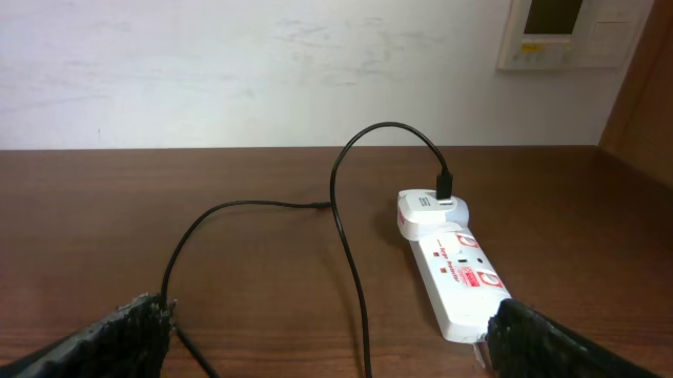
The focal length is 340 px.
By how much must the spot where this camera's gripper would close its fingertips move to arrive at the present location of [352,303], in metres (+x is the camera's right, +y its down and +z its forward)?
(0.018, 0.071, 0.215)

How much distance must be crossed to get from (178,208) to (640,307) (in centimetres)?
50.8

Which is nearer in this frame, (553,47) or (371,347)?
(371,347)

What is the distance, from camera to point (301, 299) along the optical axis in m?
0.313

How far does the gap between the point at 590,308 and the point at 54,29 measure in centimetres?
76.3

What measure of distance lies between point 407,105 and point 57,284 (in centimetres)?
53.5

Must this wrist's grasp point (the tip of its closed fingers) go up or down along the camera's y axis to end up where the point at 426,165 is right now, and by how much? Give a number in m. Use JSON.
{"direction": "up", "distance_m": 0.073}

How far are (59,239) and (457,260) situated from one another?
433 millimetres

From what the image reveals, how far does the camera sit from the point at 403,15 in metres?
0.525

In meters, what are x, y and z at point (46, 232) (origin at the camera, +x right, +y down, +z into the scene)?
(-0.335, 0.052, 0.395)

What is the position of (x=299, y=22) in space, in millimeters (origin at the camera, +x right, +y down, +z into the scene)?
(-53, -254, 521)

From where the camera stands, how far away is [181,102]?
56.9 cm

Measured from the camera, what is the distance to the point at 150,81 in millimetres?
549

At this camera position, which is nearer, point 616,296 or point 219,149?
point 616,296

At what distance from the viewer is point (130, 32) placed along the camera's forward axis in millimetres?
512

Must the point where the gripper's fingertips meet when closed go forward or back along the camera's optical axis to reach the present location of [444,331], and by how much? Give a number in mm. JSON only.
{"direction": "forward", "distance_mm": 181}

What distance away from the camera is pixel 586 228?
417 millimetres

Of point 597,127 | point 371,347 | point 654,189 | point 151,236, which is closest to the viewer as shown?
point 371,347

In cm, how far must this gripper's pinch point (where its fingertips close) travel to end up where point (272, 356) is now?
20.0

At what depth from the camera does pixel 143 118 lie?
0.578 meters

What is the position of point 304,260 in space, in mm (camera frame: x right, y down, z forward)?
(-31, 76, 359)

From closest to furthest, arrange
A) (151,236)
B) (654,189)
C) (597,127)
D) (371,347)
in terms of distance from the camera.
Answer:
(371,347), (151,236), (654,189), (597,127)

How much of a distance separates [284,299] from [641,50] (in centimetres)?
69.8

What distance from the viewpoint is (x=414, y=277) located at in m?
0.339

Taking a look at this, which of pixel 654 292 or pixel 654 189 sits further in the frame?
pixel 654 189

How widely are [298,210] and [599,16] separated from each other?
56.4 centimetres

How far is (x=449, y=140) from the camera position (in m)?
0.634
